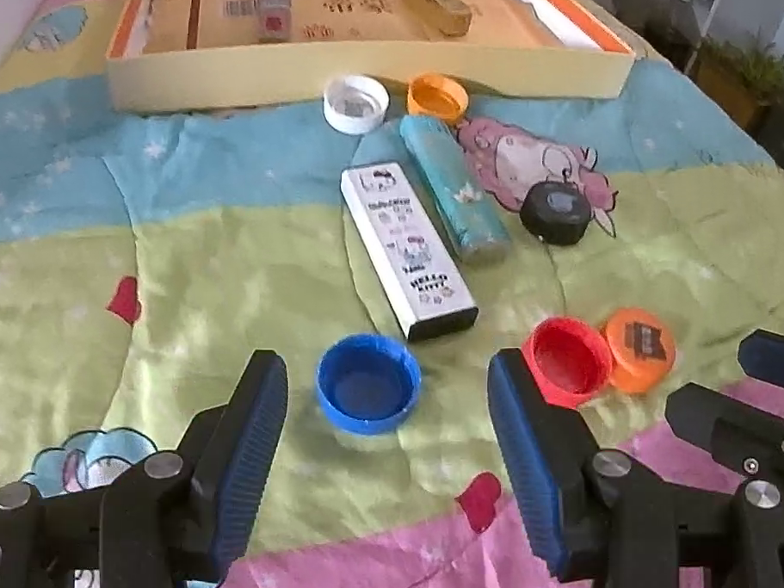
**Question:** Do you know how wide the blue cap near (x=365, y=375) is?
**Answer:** I'd put it at 30 mm.

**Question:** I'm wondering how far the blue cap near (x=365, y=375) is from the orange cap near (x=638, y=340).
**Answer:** roughly 95 mm

